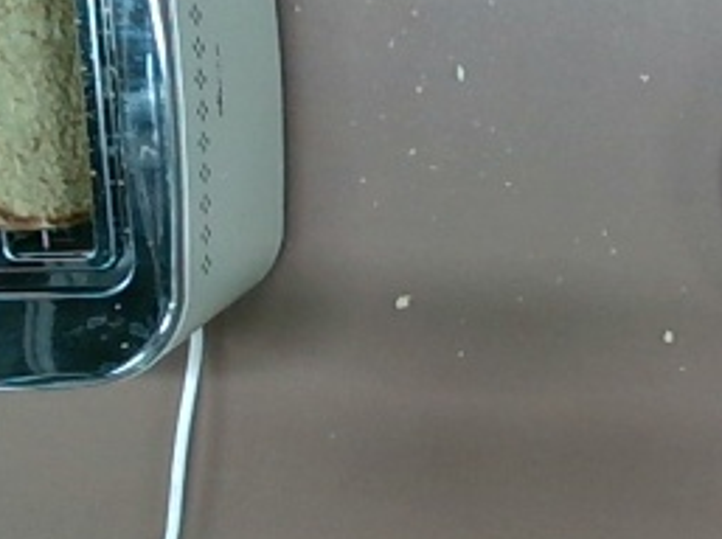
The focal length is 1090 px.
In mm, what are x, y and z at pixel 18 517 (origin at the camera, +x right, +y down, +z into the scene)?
(-200, 148, 698)

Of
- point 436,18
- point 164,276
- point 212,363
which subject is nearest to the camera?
point 164,276

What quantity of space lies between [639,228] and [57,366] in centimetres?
30.8

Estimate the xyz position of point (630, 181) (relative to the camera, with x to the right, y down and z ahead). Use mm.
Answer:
(150, -49, 589)

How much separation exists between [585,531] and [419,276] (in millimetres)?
181

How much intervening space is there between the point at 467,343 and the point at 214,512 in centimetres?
18.4

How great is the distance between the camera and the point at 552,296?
0.610 meters

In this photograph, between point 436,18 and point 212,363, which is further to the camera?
point 212,363

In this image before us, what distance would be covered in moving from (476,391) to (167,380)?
0.179 m

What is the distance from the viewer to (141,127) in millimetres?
445

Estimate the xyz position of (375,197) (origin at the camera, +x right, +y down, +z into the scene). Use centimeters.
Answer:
(1.0, -4.0, 61.8)

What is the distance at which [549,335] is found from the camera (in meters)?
0.615

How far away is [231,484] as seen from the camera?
0.669 m

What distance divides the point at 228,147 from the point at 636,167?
0.223m

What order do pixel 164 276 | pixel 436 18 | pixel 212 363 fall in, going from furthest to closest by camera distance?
pixel 212 363 > pixel 436 18 > pixel 164 276

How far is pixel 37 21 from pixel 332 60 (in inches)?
7.58

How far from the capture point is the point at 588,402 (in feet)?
2.032

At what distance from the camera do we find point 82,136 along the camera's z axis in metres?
0.476

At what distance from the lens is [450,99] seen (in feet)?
1.964

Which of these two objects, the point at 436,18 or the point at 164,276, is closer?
the point at 164,276

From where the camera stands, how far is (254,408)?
0.657m

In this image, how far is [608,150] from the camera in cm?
58.8
